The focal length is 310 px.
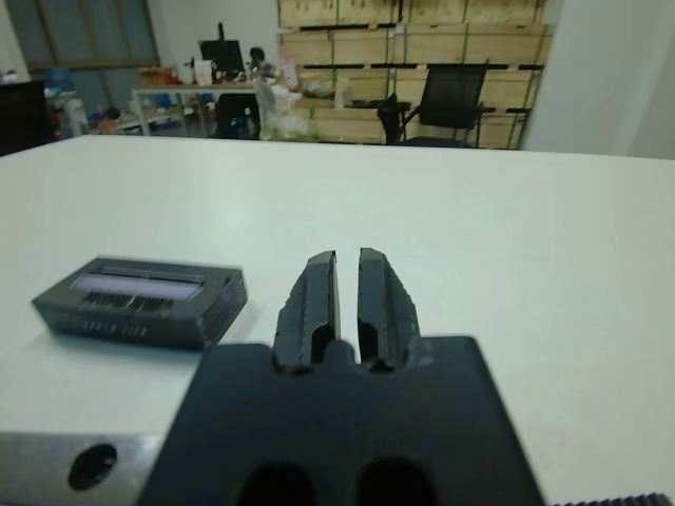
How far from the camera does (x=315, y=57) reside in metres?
2.683

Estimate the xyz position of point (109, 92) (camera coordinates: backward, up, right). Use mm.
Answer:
(-3988, 2315, -3107)

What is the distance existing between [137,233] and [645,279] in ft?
1.484

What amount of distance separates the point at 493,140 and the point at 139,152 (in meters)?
2.514

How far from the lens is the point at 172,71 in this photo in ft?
10.608

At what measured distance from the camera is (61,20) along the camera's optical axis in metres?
3.304

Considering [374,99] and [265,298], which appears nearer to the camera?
[265,298]

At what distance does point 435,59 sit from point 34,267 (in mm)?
2712

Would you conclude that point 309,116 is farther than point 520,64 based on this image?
Yes

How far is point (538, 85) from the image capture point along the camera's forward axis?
218.6 cm

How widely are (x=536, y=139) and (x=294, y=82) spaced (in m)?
2.025

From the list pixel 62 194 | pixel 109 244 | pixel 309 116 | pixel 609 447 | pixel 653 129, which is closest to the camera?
pixel 609 447

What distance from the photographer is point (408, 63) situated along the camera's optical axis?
2.374 metres

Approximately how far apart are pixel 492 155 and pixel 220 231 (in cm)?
49.9

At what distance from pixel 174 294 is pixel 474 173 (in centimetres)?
44.8

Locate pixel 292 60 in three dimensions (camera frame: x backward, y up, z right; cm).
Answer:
(-274.8, 185.0, -49.3)

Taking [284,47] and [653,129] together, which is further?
[284,47]

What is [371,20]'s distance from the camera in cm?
243.0

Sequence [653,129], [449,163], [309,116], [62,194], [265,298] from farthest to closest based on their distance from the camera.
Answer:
[309,116], [653,129], [449,163], [62,194], [265,298]

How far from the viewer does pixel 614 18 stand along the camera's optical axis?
1725 millimetres

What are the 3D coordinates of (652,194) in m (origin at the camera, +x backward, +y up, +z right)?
(-0.397, 0.099, 0.395)

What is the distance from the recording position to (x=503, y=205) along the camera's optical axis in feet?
1.213

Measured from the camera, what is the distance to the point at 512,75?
2.197 meters
